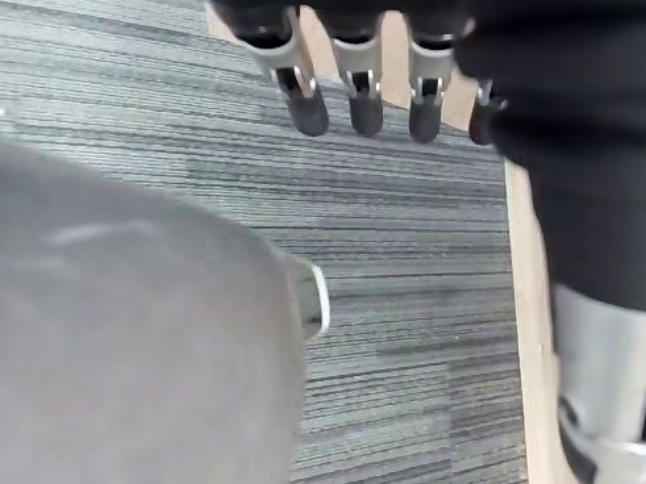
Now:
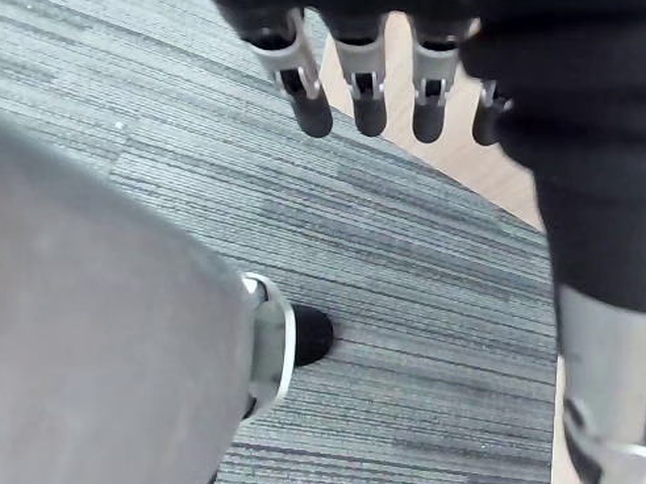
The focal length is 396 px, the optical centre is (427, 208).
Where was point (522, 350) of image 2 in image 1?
[479, 249]
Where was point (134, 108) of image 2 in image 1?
[11, 89]
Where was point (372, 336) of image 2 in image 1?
[337, 269]
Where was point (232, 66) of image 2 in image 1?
[107, 17]
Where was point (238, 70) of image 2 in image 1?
[117, 20]
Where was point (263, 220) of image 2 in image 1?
[193, 181]
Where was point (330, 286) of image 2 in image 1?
[283, 232]
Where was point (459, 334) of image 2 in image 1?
[419, 249]
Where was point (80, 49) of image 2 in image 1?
out of view
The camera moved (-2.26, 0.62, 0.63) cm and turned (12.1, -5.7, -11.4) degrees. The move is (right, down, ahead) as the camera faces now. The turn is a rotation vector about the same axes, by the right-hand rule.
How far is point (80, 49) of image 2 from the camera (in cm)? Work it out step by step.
Same point in image 1: out of view, so can't triangulate
Depth by eye ~ 44.6 cm
